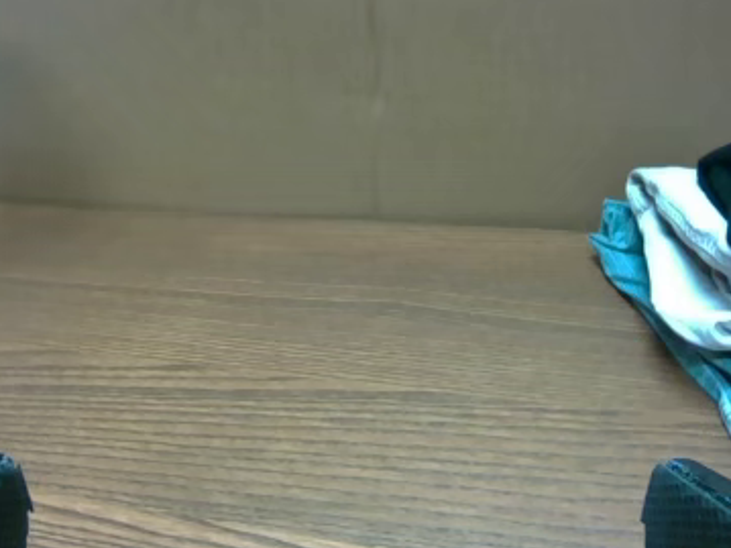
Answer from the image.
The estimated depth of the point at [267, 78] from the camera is 23.0 in.
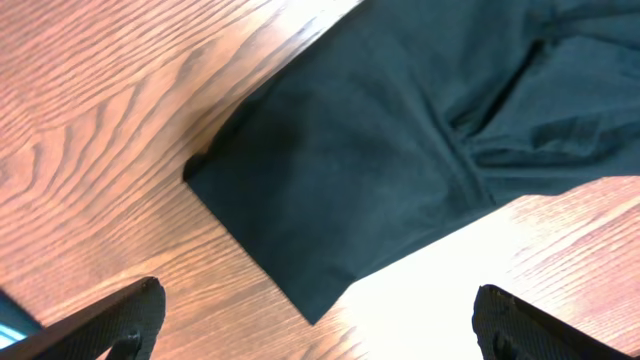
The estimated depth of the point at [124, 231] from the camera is 10.7 in.
